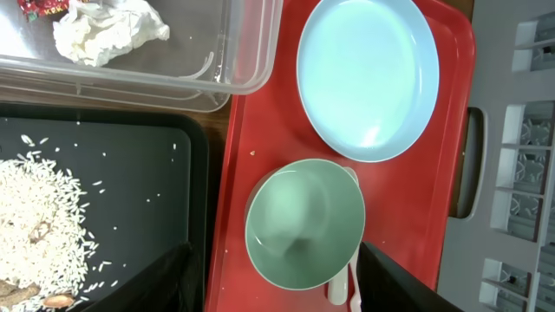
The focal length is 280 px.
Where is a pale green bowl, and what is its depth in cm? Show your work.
Position in the image: (303, 220)
Endpoints: (245, 224), (364, 224)
Size in the image = 364 - 245 = 119 px
True size ≈ 11.6 cm
Depth = focal length · true size / size in the image = 280 · 11.6 / 119 = 27.3 cm
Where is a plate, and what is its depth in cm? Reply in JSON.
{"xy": [368, 79], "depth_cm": 31.1}
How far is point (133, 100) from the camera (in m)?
0.227
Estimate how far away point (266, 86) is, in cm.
26.9
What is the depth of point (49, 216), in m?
0.212
